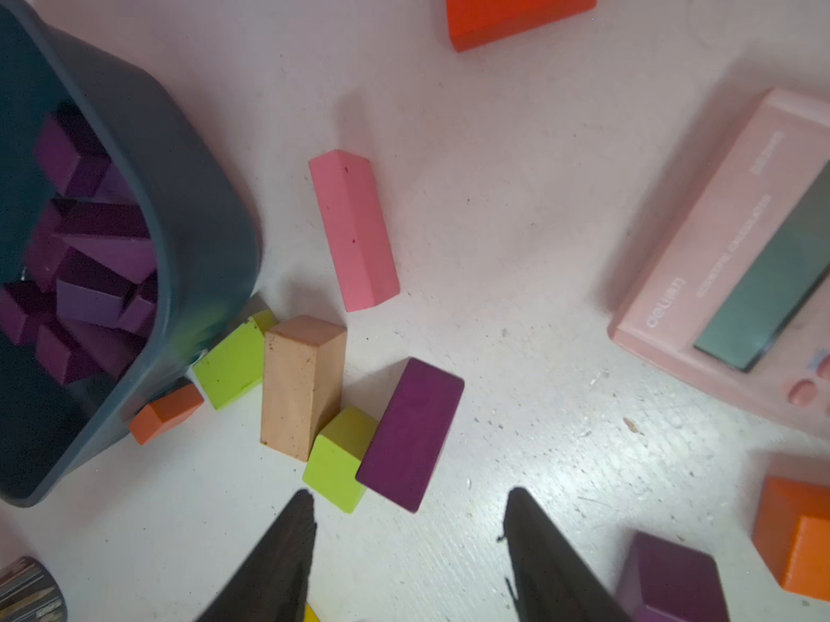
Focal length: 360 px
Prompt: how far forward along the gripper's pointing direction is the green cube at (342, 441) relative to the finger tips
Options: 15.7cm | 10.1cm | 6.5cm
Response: 6.5cm

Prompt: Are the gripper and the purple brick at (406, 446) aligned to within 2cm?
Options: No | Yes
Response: No

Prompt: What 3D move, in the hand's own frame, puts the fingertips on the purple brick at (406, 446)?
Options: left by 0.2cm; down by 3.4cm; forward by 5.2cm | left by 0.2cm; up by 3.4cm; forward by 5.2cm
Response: left by 0.2cm; down by 3.4cm; forward by 5.2cm

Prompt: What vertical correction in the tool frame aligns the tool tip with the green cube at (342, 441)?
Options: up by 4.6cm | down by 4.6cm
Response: down by 4.6cm

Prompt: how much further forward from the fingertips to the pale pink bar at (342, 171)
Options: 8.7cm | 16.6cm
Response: 8.7cm

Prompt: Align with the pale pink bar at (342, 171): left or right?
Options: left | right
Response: left

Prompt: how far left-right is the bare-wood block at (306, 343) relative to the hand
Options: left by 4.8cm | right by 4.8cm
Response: left by 4.8cm

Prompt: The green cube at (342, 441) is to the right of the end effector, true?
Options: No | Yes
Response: No

